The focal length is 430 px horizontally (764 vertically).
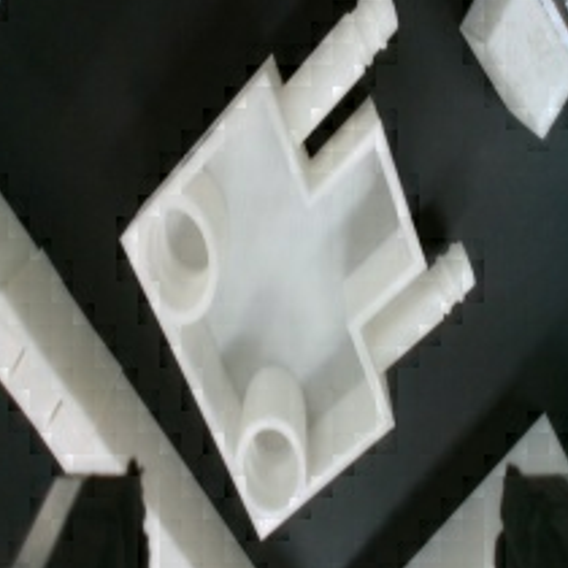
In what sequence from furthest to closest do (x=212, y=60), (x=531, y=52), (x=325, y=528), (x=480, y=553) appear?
(x=325, y=528), (x=480, y=553), (x=212, y=60), (x=531, y=52)

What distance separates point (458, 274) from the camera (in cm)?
18.0

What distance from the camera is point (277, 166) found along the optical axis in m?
0.192

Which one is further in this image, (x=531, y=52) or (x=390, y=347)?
(x=390, y=347)

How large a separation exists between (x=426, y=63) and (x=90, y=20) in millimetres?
143

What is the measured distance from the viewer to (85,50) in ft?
0.612

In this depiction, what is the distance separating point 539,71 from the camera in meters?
0.149

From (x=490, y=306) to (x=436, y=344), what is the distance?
2.7 centimetres

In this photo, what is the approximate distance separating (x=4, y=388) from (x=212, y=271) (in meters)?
0.134

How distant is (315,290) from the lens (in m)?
0.204

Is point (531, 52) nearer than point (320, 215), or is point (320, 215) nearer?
point (531, 52)

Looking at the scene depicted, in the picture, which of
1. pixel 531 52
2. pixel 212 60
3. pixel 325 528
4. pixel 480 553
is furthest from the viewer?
pixel 325 528

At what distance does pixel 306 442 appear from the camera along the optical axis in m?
0.215

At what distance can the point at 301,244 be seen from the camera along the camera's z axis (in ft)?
0.654

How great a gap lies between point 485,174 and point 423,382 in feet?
0.210

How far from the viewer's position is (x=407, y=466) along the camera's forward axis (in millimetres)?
226

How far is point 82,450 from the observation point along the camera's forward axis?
0.198m

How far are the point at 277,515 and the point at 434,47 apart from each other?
13.6 centimetres

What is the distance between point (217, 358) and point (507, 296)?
0.140 m

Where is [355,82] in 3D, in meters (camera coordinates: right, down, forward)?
(0.028, -0.045, 0.167)

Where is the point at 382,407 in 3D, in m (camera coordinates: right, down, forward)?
(0.043, 0.030, 0.185)

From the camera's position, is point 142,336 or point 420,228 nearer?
point 420,228

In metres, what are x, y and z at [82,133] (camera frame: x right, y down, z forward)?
(-0.091, -0.038, 0.195)
